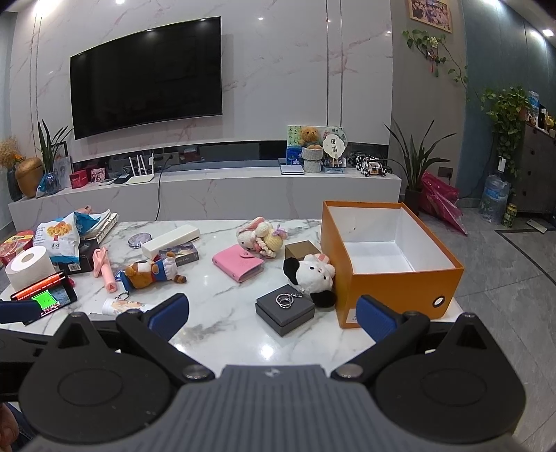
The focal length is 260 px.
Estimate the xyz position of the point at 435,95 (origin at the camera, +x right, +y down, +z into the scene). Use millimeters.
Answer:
(1252, -1081, 1526)

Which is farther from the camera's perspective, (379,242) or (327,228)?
(379,242)

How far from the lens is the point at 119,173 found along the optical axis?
5.805ft

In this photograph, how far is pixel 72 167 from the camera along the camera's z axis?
1718mm

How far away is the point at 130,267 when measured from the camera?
0.475 meters

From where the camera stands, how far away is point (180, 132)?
167.6 centimetres

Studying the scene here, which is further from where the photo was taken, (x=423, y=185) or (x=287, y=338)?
(x=423, y=185)

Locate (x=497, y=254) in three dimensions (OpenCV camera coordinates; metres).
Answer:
(1.503, 0.131, 1.282)

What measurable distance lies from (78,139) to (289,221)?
2.007 meters

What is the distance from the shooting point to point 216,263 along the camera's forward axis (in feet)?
1.919

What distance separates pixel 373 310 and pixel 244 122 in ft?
5.784

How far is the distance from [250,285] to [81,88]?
2.007 metres

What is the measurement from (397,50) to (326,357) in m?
1.996

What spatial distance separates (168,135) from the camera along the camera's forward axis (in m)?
1.680

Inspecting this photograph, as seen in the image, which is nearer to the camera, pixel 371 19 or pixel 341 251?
pixel 341 251

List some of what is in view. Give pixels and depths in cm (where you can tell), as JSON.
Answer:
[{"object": "key ring", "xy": [284, 299]}, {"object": "pink wallet", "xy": [238, 263], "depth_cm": 57.0}, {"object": "black-and-white plush", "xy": [313, 275], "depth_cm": 45.7}, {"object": "empty orange box", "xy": [393, 282], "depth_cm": 37.6}, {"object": "bear doll", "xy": [153, 273], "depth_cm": 50.1}]

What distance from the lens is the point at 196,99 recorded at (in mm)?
1473

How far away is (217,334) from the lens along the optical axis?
16.28 inches
